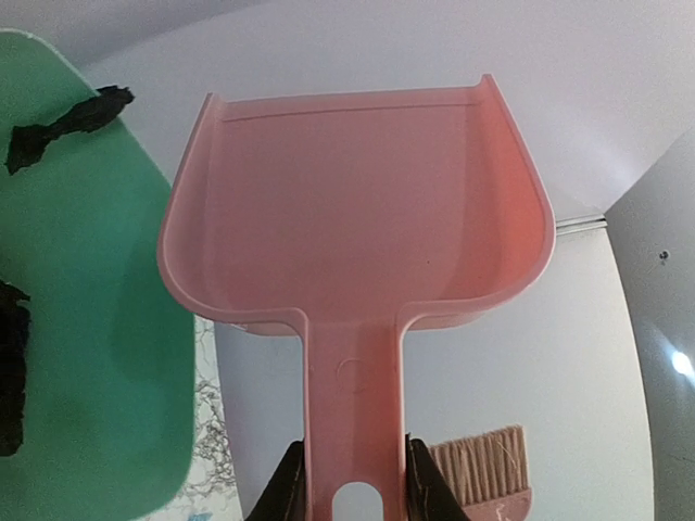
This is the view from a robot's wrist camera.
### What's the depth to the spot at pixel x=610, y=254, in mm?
Approximately 739 millimetres.

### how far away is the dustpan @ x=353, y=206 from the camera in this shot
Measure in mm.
About 143 millimetres.

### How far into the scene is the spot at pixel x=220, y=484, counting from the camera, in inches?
23.6 inches or so.

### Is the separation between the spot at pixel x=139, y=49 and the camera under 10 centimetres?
no

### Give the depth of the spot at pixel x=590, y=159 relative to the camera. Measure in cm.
The camera is 50.3 centimetres from the spot at pixel x=590, y=159.

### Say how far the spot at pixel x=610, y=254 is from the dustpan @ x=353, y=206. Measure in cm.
They're about 86.1 centimetres apart.

